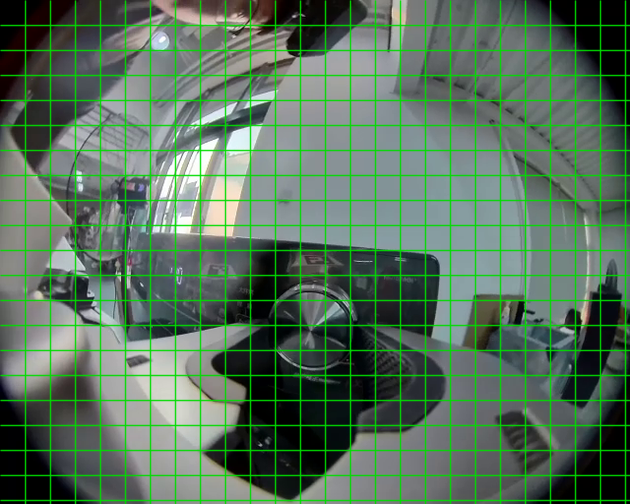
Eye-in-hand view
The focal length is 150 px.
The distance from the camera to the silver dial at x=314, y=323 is 8.8 cm.
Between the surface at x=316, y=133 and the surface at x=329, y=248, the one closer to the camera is the surface at x=329, y=248.
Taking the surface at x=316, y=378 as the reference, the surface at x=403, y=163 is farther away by 73.5 cm.
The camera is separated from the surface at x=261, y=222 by 99.4 cm.
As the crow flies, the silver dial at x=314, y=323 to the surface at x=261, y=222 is 101.0 cm.
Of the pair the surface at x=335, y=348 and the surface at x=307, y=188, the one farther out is the surface at x=307, y=188.
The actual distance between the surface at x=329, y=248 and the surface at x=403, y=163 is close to 109.1 cm.
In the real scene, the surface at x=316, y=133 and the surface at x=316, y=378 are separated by 129.1 cm, point to point.
